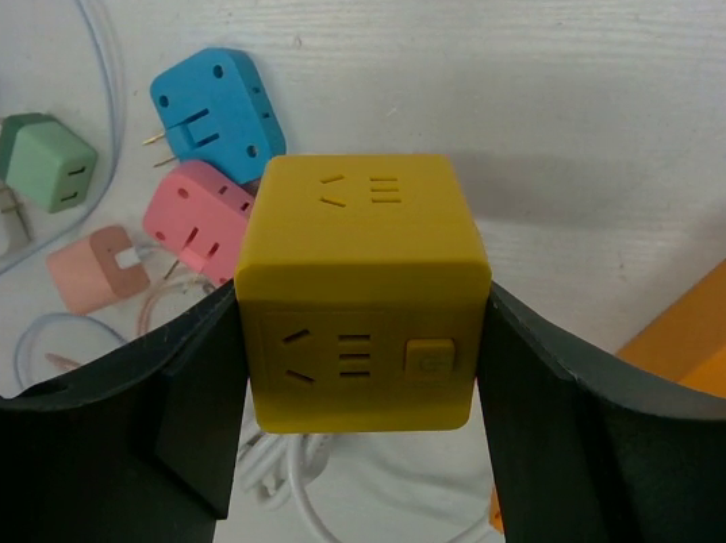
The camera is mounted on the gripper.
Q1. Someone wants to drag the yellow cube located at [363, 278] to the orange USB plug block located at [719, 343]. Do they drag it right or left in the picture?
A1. right

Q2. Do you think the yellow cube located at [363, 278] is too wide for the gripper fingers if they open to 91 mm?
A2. no

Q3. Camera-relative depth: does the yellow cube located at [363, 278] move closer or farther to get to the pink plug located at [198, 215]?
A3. farther

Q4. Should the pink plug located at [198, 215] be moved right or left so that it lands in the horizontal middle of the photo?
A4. right

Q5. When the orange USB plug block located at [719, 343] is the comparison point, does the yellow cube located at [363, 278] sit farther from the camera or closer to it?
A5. closer

